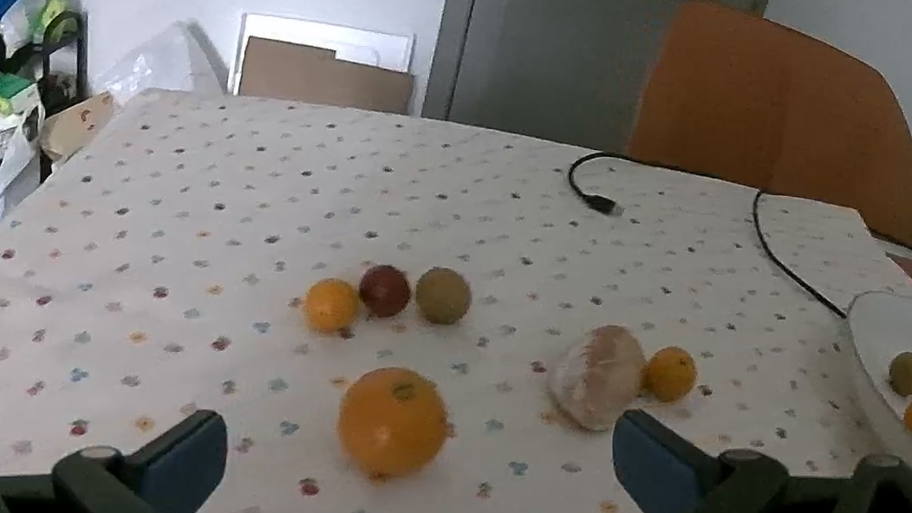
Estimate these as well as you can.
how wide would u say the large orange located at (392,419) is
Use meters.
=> The large orange located at (392,419): about 0.040 m.
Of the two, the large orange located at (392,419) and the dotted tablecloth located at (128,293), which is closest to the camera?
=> Pretty sure it's the large orange.
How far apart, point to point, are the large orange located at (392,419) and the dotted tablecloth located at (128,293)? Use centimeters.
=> The distance is about 15.1 cm.
